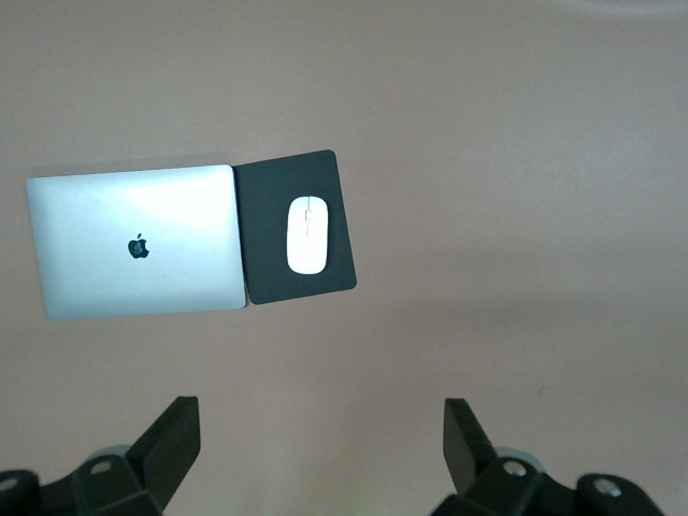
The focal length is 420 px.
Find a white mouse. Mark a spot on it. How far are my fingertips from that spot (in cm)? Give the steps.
Where the fingertips would meet: pixel (321, 420), depth ≈ 16.4 cm
White mouse: pixel (306, 223), depth ≈ 59.8 cm
Ahead = object depth − fingertip depth = 59.8 − 16.4 = 43.4 cm
Right of the fingertips ≈ -4.8 cm
Down from the fingertips ≈ -11.9 cm
Distance = √(ahead² + right² + down²) = √(43.4² + (-4.8)² + (-11.9)²) = 45.3 cm
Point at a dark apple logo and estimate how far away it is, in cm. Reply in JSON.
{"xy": [137, 246], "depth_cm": 60.9}
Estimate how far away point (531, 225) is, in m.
0.62
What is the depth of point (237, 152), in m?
0.60
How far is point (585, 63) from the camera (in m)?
0.59
